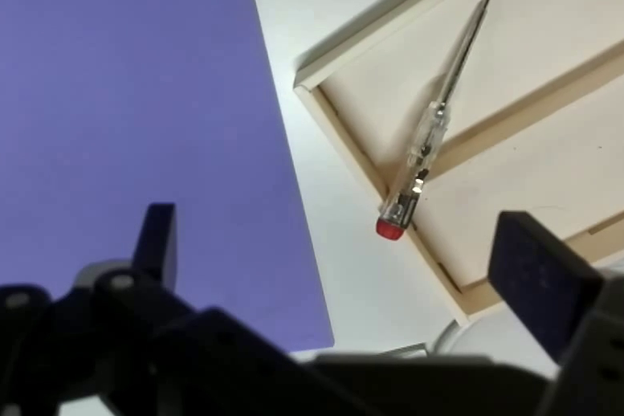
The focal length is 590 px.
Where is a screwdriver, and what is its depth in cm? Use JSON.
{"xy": [407, 185], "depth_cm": 31.0}
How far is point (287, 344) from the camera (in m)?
0.409
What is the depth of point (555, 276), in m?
0.130
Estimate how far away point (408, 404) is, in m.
0.087
